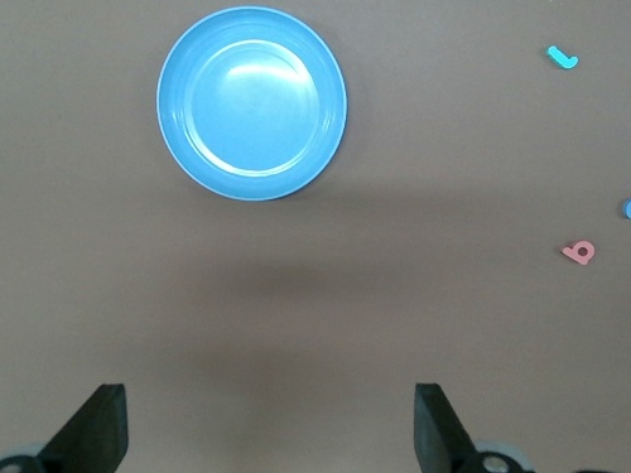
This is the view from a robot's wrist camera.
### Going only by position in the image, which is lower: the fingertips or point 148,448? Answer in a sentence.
Point 148,448 is lower in the image.

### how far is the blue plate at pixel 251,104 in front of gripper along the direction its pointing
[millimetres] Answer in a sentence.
For the fingertips to be even with the blue plate at pixel 251,104, the arm must advance 373 millimetres.

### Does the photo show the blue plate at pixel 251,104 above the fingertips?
Yes.

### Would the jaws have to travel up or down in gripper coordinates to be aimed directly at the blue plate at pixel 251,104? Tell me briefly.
It's up.

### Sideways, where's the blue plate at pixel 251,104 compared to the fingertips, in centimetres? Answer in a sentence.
Seen from the wrist camera, the blue plate at pixel 251,104 is offset from the fingertips by 4.5 centimetres to the left.

